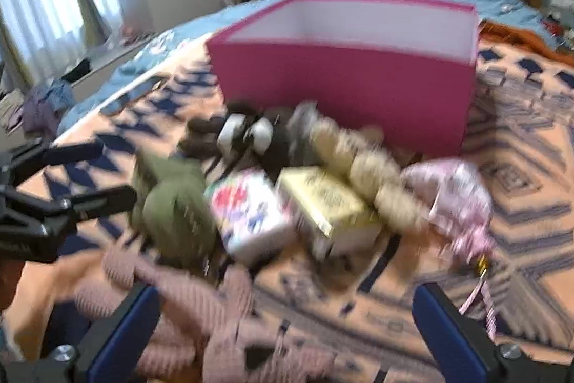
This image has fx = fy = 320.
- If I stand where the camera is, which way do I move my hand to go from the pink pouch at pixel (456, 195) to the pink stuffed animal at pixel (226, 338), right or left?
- Left
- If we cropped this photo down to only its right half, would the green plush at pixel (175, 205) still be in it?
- No
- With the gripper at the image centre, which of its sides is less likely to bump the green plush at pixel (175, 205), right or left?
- Right
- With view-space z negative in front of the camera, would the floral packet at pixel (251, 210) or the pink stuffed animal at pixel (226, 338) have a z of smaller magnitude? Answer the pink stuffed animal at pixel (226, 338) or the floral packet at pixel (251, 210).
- The pink stuffed animal
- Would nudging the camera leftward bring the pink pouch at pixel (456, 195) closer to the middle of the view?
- No
